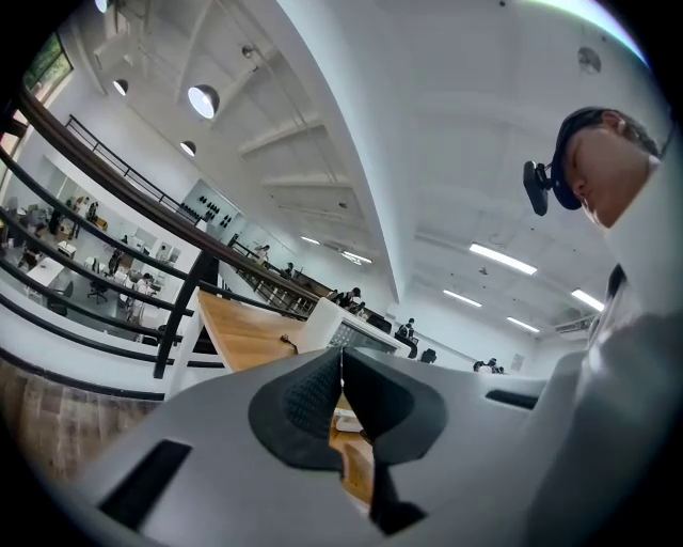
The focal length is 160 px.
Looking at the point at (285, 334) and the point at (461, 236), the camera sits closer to the point at (285, 334).
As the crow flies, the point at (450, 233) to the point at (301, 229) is 5.89 m.
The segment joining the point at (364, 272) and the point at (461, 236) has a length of 3.61 m.
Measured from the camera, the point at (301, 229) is 7.13 m away.
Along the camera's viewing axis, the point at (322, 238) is 6.85 m out.
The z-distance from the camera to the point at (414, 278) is 5.49 m.
